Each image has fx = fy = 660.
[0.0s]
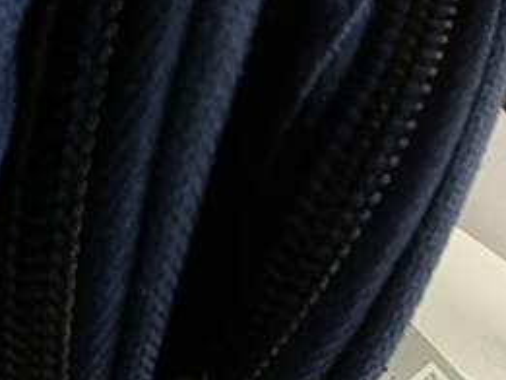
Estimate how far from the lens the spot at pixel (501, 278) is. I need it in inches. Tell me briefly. 26.2 in or so.
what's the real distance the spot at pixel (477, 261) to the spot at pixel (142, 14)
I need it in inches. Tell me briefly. ~26.3 in
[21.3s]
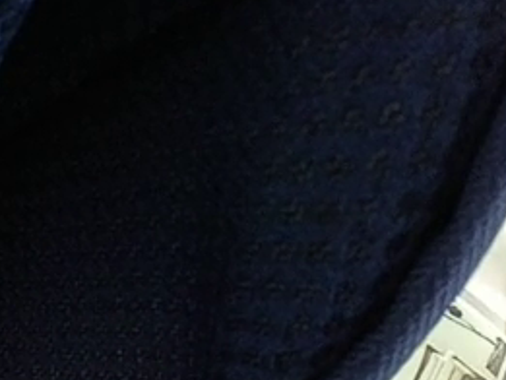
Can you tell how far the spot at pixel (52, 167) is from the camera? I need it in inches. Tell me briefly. Roughly 3.6 in from the viewpoint.
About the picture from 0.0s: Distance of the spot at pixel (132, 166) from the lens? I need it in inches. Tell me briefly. 2.5 in.
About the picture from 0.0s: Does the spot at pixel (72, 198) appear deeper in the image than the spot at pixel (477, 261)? nope
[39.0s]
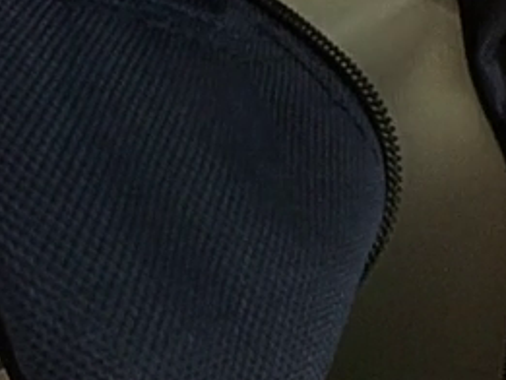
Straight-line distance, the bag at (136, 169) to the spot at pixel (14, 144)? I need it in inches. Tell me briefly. roughly 0.6 in
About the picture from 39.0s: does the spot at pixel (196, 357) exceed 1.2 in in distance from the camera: yep
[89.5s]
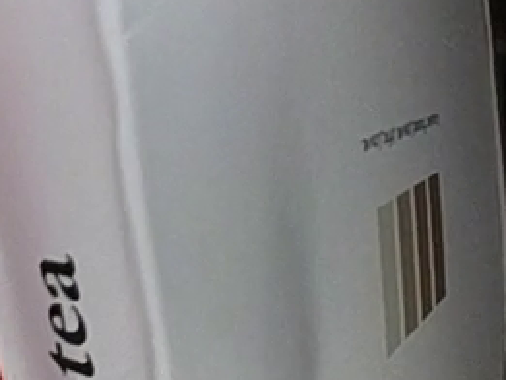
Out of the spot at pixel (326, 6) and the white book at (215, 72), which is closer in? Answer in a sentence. The white book at (215, 72) is nearer the lens.
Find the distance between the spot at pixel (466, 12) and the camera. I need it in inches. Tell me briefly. Around 6.9 in.
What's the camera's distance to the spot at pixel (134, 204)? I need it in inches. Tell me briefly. Roughly 3.0 in.
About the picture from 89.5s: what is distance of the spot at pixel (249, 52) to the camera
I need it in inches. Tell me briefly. Looks like 3.6 in.
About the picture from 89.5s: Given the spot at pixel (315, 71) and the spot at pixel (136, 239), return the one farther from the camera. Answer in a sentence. The spot at pixel (315, 71) is the farther one.
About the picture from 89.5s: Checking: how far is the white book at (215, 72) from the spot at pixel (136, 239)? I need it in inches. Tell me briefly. 0.9 in
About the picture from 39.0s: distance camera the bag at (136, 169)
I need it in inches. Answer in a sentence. Its depth is about 3.2 in.
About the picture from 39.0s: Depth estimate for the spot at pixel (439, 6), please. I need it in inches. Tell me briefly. Maybe 7.3 in.
